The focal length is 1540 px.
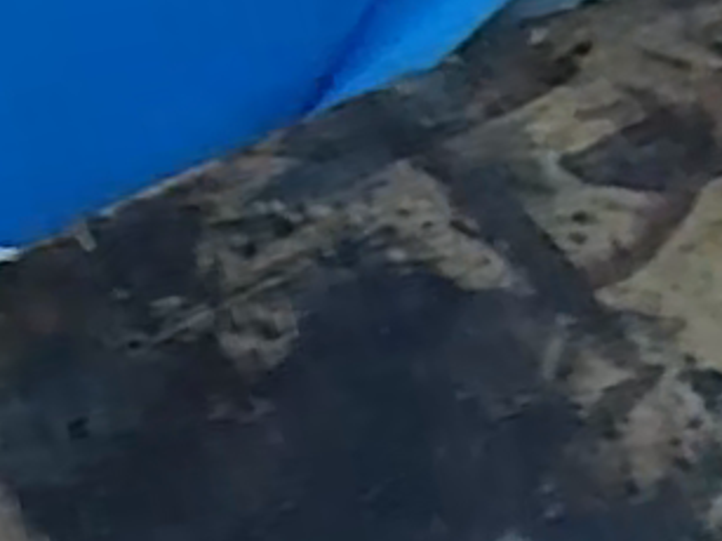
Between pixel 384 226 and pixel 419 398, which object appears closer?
pixel 419 398

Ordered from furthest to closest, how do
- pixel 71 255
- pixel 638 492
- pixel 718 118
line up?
pixel 718 118 → pixel 71 255 → pixel 638 492

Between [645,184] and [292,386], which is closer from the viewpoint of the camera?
[292,386]

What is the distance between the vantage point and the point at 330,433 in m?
0.500

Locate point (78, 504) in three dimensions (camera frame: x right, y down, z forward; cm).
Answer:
(-8.7, 7.2, 48.0)

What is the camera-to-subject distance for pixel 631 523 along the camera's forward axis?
1.588ft

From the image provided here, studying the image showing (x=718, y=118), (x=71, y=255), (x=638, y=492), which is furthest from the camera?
(x=718, y=118)

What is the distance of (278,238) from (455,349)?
0.260 ft

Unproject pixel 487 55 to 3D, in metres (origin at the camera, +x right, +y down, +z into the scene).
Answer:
(0.051, -0.085, 0.616)

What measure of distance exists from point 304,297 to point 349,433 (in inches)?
2.36

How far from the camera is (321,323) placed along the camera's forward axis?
531 millimetres

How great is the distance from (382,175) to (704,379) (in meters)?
0.142

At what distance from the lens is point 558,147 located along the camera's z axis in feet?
1.940

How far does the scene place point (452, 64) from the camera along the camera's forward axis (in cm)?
61.2

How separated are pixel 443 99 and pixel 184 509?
205 mm

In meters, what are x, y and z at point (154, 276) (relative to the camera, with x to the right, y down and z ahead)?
(-0.071, 0.002, 0.539)

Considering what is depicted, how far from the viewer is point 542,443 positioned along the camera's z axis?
1.642ft

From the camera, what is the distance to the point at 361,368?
51.8 cm

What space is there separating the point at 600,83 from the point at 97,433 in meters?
0.250

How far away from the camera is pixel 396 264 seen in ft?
1.808

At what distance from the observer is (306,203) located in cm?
56.6

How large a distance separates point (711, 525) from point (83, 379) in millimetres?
209

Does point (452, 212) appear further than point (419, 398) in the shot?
Yes
